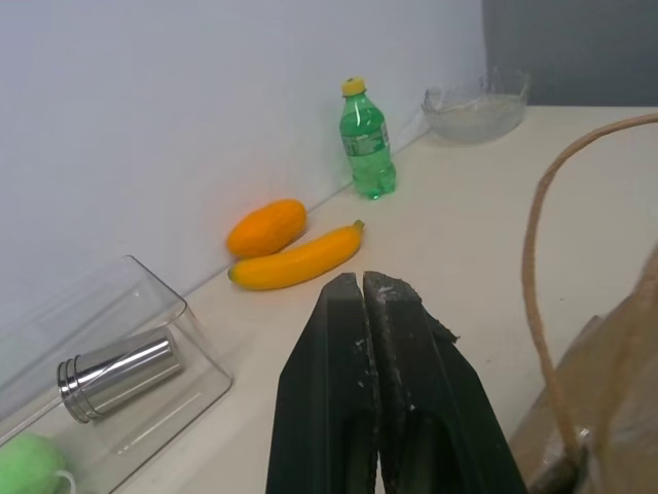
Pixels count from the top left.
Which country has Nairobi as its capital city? Kenya
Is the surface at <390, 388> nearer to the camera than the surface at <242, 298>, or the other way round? the surface at <390, 388>
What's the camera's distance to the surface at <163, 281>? 48.8cm
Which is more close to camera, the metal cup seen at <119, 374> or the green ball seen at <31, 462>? the green ball
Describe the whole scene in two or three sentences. A dark gripper reaches over a pale tabletop that sits against a white wall. Along the wall are a clear bowl, a green bottle, an orange fruit-like object and a yellow banana-like object, with a clear bin holding a shiny metal container and a fuzzy green ball at the left. On the right are a tan cord and a brown bag.
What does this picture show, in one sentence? It shows a gripper above a light-coloured table with various items on it, including a bottle, a clear bowl, fruit-like objects and a clear bin.
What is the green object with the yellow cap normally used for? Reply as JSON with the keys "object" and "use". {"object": "bottle", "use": "holding a drink"}
